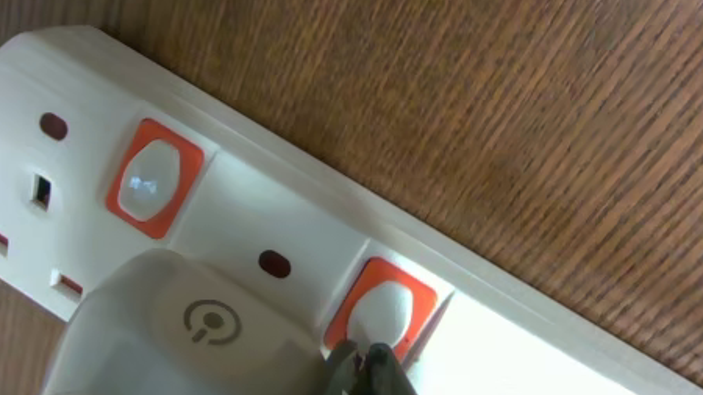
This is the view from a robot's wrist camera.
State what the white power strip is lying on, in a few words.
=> A brown wood-grain surface
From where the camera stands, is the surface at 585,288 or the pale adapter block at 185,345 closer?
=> the pale adapter block at 185,345
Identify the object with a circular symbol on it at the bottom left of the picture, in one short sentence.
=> It is a white plug or adapter.
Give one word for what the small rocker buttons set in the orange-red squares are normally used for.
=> Switching
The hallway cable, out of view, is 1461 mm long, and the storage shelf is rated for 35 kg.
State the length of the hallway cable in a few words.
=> 1461 mm
